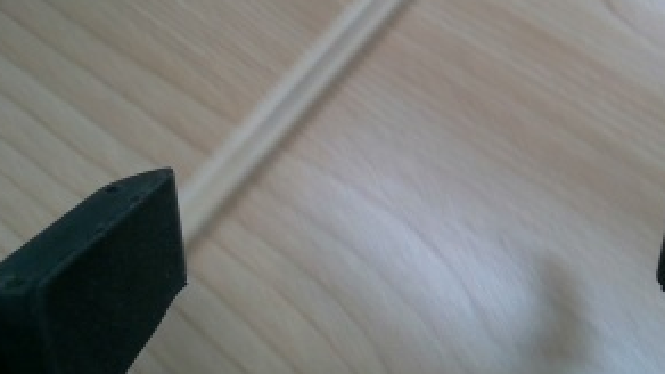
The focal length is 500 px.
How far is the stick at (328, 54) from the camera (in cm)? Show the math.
Real size ≈ 1.3 cm
Edge pixels: (315, 42), (346, 70)
Apparent size = √((346 - 315)² + (70 - 42)²) = 42 px
Depth = focal length × real size / apparent size = 500 × 1.3 / 42 = 15.5 cm
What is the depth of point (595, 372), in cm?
11.6
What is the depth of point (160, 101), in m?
0.146
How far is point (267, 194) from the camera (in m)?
0.135
